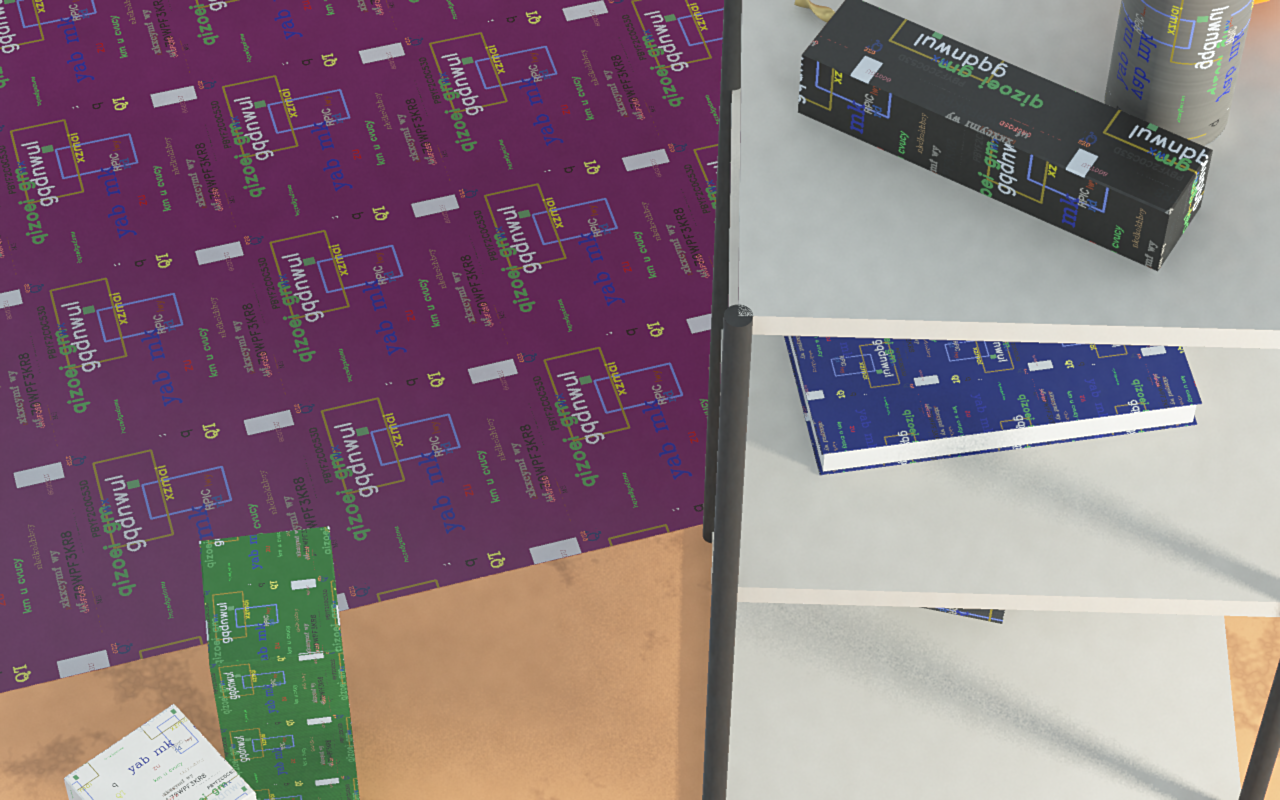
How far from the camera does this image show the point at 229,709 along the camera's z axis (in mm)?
1738

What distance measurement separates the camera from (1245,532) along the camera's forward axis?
1.508 m

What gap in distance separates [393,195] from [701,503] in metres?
0.453

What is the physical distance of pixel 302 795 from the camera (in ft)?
5.957

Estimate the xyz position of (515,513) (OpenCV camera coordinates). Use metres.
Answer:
(-0.108, 0.098, 2.837)

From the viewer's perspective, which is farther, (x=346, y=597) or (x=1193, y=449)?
(x=346, y=597)

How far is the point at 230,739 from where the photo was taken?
5.776 feet

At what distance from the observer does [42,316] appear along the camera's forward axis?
296.7cm

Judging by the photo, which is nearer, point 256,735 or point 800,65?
point 800,65

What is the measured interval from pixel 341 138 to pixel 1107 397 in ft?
5.463

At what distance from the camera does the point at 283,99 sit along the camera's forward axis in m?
3.134

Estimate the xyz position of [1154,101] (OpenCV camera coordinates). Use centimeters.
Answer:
(21.4, -12.4, 136.4)

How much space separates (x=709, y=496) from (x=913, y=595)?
1.555 ft

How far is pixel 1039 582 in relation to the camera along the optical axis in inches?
58.67

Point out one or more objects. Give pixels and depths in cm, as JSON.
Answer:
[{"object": "box", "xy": [1004, 132], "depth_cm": 134.8}]

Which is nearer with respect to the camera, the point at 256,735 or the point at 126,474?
the point at 256,735

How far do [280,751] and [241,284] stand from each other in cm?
126.2

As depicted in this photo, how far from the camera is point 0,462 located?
9.402 feet
